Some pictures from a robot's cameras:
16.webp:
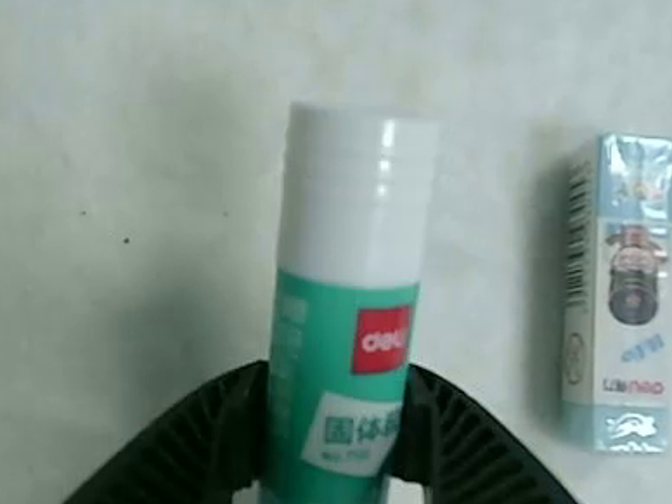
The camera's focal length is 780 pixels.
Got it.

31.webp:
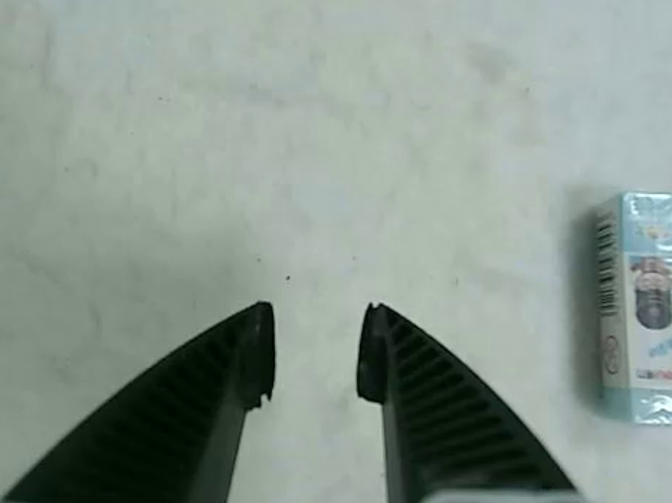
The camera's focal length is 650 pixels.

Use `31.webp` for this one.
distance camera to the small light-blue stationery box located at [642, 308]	16.7 centimetres
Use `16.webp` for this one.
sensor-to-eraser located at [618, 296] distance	14.2 centimetres
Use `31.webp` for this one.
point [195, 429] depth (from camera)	9.5 centimetres
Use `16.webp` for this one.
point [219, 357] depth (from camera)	15.0 centimetres
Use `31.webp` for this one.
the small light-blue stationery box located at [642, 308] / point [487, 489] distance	10.1 centimetres
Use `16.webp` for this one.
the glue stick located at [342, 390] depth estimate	11.3 centimetres
